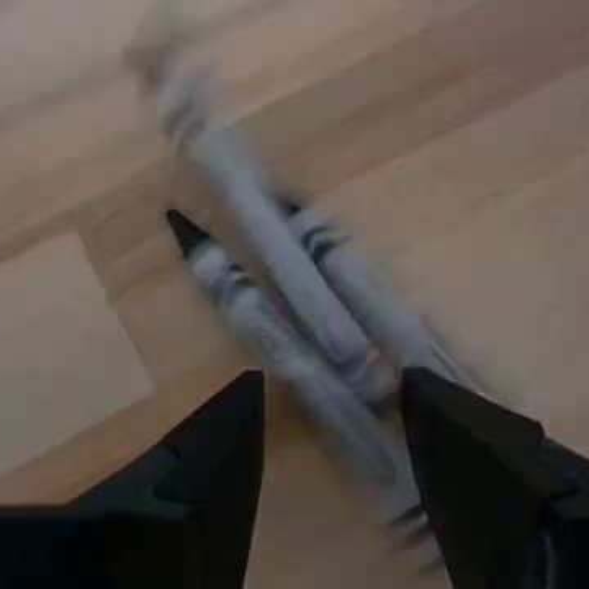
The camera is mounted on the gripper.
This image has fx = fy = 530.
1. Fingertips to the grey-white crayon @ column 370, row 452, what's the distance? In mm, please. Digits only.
15
